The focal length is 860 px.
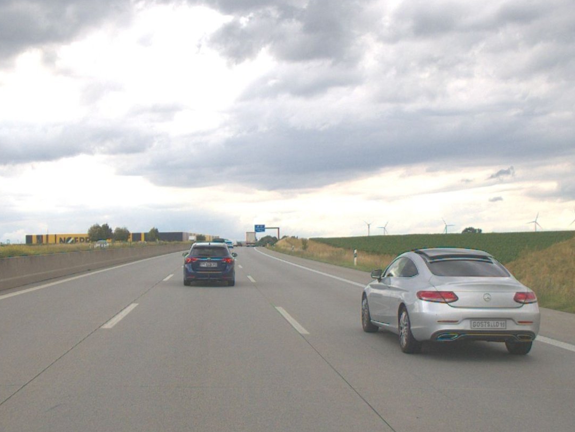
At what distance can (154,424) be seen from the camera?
23.1 feet

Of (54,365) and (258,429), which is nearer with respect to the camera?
(258,429)

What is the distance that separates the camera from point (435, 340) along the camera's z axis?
36.0 ft

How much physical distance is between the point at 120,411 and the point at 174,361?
3292mm

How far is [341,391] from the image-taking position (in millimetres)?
8958

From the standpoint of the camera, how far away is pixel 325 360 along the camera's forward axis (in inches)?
444

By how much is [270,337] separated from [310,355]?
2314 mm

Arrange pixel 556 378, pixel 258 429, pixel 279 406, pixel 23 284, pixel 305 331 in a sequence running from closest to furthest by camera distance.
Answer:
1. pixel 258 429
2. pixel 279 406
3. pixel 556 378
4. pixel 305 331
5. pixel 23 284

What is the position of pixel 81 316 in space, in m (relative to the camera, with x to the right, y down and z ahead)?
(-4.13, 1.91, 17.00)

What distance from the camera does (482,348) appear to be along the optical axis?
33.5 feet

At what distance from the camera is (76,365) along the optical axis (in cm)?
1049

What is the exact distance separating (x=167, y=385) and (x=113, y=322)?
7055mm

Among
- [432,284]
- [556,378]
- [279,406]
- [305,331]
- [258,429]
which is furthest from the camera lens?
[305,331]

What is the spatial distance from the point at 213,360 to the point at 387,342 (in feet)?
11.1

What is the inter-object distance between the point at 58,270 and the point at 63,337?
21961 millimetres

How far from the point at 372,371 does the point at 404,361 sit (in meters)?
1.15

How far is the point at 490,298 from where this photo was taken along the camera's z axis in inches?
403

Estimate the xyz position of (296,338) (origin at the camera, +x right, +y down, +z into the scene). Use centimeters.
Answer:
(14, 185, 1368)

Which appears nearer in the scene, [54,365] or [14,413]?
[14,413]

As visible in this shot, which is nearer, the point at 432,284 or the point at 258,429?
the point at 258,429

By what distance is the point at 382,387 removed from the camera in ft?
30.4

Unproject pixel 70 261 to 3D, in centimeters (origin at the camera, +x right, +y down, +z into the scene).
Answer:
(-969, 194, 3786)

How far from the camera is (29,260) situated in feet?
96.7
